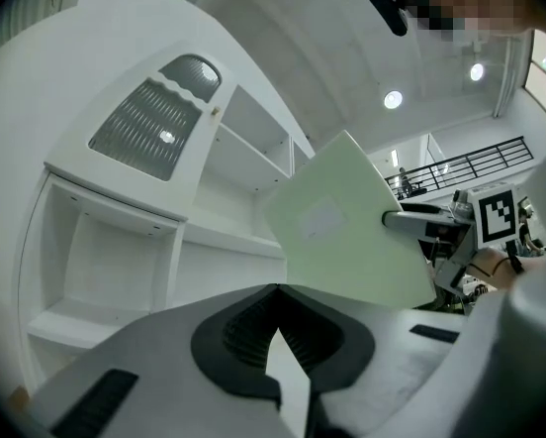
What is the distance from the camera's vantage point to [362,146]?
4.50 metres

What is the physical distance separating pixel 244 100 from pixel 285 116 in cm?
107.7

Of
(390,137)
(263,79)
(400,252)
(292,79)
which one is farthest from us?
(390,137)

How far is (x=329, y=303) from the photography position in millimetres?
78

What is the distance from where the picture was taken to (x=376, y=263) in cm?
19.6

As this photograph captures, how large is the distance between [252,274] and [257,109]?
2.619ft

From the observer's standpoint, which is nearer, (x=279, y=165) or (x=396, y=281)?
(x=396, y=281)

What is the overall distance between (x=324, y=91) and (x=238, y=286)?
5352mm

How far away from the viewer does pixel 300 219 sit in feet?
0.84

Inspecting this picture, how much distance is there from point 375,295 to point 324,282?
0.09 meters

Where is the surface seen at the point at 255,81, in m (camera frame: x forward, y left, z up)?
(1.132, 0.180, 1.336)

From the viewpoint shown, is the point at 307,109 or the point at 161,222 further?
the point at 307,109

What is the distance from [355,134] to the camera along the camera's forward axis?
4434mm

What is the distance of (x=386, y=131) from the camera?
13.115 ft

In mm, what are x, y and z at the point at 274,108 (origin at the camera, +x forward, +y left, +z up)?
(1276, -8, 1102)

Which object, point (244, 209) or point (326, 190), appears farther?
point (244, 209)

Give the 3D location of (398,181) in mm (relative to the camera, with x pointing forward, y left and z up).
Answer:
(3731, -3900, 1129)

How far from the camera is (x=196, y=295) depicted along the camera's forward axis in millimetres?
473

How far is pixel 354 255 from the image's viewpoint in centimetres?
21.4

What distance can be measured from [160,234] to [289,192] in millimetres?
341

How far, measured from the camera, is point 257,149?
85.5 centimetres

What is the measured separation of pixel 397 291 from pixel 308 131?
5.90 metres

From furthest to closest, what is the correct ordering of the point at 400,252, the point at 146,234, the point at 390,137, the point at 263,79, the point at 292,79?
the point at 390,137 > the point at 292,79 > the point at 263,79 > the point at 146,234 > the point at 400,252
